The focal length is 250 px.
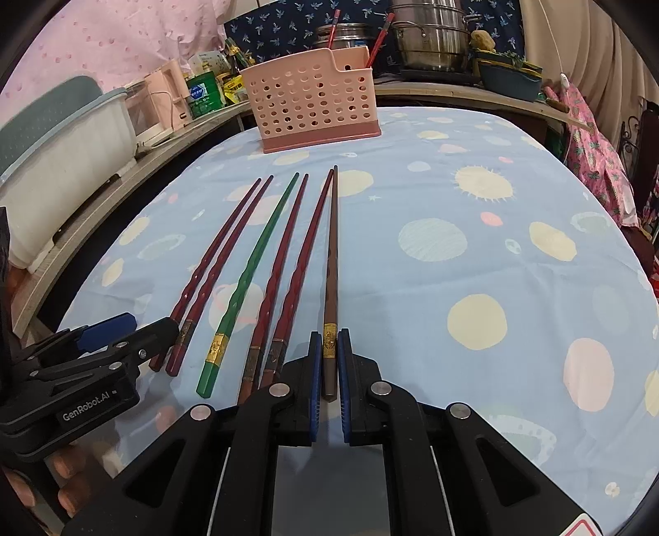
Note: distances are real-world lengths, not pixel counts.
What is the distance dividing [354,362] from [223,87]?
3.886 feet

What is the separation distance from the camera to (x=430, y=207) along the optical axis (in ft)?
0.627

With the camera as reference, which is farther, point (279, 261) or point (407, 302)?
point (279, 261)

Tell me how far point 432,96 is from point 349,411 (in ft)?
2.362

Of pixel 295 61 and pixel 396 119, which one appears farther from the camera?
pixel 396 119

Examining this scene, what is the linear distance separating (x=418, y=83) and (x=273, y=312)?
82.3cm

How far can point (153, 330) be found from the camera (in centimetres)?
12.4

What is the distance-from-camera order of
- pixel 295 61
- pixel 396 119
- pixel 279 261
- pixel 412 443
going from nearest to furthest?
pixel 412 443, pixel 279 261, pixel 295 61, pixel 396 119

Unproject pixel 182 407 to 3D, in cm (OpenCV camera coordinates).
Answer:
(-8.6, 7.5, 11.5)

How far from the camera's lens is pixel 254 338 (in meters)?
0.136

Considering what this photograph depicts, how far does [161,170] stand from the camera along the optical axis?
0.389 meters

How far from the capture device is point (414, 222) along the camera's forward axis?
0.182 m

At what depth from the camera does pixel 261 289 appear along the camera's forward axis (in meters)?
0.165

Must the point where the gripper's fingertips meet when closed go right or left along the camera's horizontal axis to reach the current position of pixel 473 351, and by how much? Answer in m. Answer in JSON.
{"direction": "right", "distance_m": 0.070}

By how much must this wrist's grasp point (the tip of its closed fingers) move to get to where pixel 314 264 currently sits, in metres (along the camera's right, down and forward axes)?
(-0.012, -0.045, 0.042)

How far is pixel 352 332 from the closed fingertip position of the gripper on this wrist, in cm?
1.3

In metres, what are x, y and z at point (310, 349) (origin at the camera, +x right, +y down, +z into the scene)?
(-0.009, 0.030, 0.102)

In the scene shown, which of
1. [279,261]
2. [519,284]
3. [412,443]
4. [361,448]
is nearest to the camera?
[412,443]

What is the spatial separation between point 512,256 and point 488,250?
0.061 feet

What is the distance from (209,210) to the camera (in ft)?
0.867

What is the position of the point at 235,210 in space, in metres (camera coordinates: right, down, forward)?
(-0.099, -0.068, 0.244)

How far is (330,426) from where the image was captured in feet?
0.330

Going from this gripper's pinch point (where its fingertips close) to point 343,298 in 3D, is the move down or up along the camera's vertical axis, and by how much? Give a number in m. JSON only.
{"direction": "up", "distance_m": 0.024}

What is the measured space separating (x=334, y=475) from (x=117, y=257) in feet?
1.168

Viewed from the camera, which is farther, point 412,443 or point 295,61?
point 295,61

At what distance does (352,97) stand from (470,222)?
0.833ft

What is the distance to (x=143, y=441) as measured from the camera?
0.099m
